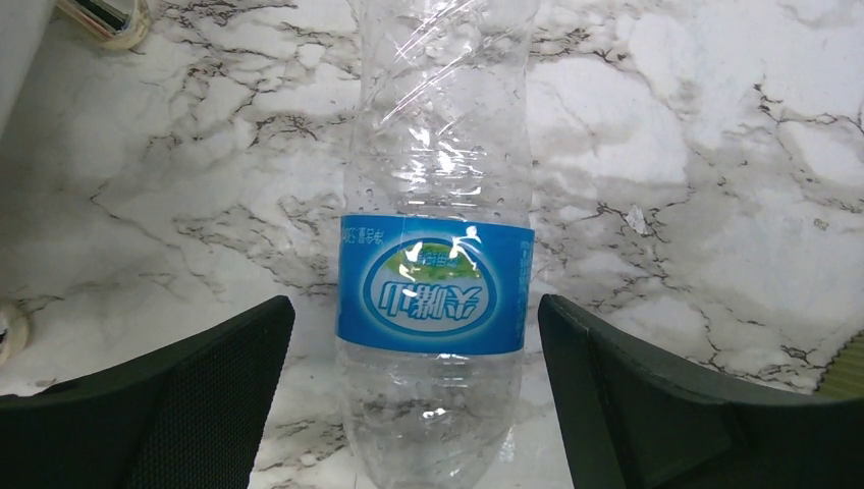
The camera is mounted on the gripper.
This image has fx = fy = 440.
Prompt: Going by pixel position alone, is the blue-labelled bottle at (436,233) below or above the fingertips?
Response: above

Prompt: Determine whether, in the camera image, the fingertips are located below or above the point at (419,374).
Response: above

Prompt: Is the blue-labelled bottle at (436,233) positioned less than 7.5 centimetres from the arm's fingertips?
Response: yes

